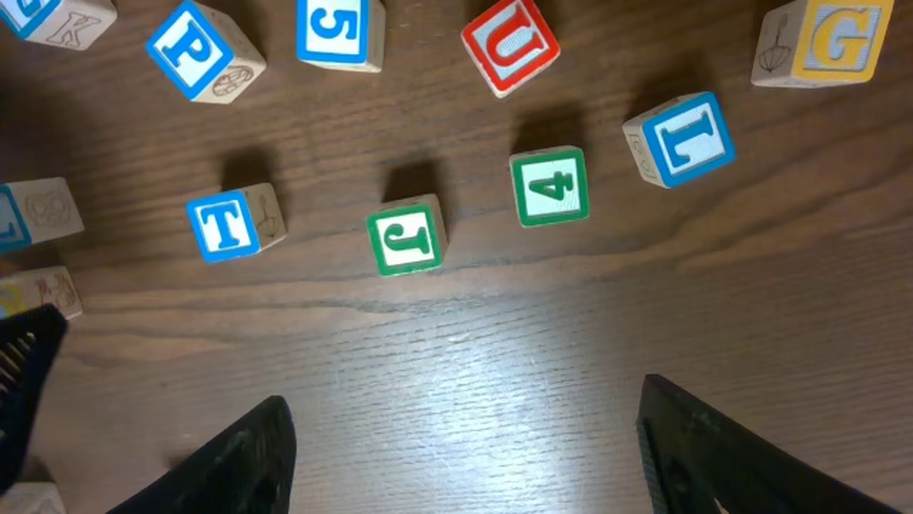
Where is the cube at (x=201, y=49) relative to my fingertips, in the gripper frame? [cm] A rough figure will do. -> 11 cm left, 7 cm up and 14 cm forward
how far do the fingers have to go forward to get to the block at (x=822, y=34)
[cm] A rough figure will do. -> 12 cm
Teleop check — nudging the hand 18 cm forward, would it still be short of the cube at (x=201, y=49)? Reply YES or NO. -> NO
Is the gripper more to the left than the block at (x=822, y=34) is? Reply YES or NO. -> YES
